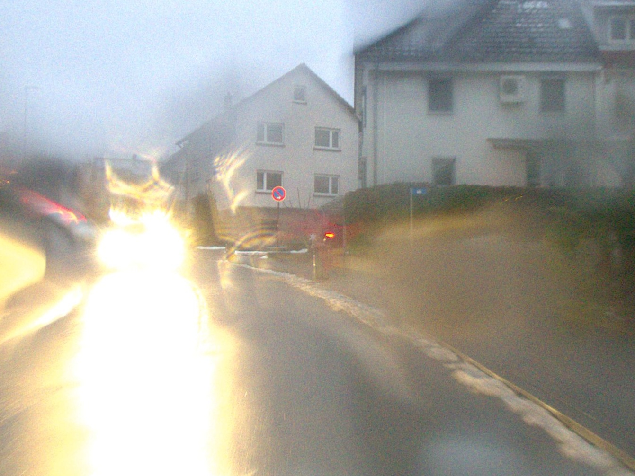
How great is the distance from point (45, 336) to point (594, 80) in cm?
2119

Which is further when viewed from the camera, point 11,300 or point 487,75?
point 487,75

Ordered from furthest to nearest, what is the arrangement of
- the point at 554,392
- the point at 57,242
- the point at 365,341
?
the point at 57,242
the point at 365,341
the point at 554,392

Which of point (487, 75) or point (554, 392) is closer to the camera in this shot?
point (554, 392)

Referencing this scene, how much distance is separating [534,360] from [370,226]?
49.8 feet

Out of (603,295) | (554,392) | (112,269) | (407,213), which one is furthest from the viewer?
(112,269)

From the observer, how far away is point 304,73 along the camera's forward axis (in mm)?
50077

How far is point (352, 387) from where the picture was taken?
752 cm

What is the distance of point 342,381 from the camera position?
7860 mm

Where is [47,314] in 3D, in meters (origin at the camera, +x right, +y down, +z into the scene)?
(-4.74, 1.28, 13.48)

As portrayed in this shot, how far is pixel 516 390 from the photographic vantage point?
7224 mm

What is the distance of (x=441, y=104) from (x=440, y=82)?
2.50 ft

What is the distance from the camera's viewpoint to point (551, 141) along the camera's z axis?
72.0 feet

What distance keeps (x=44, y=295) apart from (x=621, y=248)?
11.9m

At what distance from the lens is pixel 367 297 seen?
1577 centimetres

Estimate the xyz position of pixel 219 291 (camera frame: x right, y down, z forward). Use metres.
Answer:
(-2.31, 1.21, 18.08)

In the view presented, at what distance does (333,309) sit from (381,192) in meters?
8.64

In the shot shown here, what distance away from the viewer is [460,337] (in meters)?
10.3

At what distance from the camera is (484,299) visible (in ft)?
46.9

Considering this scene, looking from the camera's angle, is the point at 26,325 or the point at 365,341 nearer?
the point at 365,341

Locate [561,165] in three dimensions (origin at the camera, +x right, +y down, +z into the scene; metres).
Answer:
(7.08, -2.01, 22.06)

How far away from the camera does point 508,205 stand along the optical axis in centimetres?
2097

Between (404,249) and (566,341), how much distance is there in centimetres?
1197
